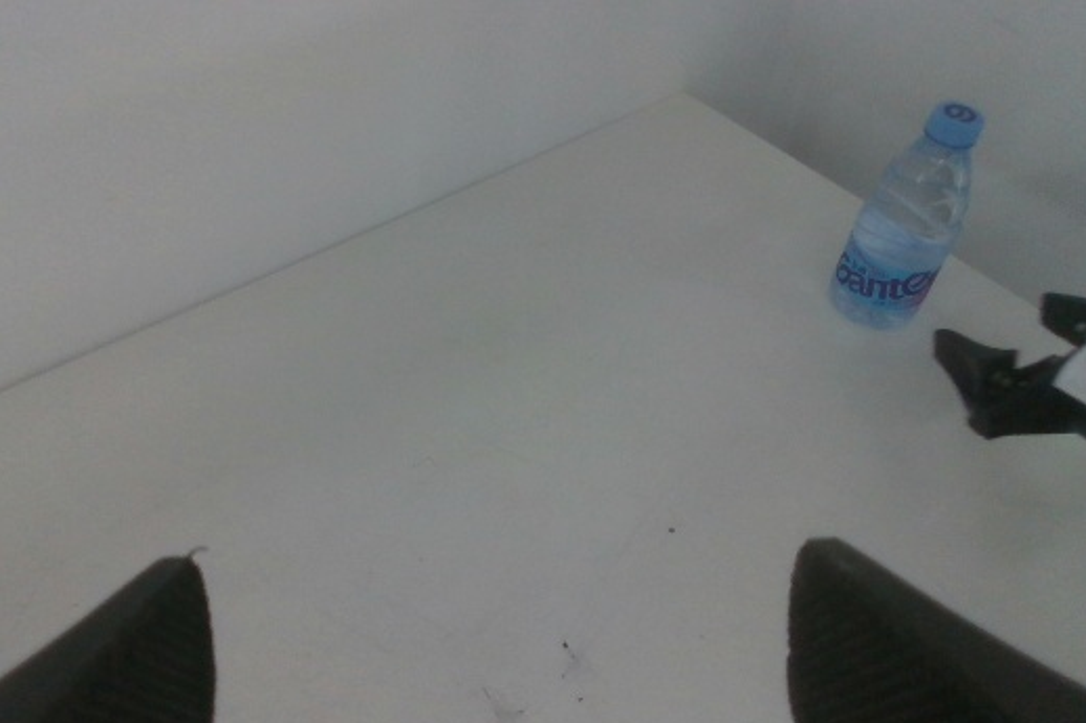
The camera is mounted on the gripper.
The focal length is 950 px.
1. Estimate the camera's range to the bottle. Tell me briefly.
Looks like 61.8 centimeters.
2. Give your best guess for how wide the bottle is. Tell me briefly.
Probably around 6.2 centimeters.
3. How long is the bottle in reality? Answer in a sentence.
I make the bottle about 16.1 centimeters.
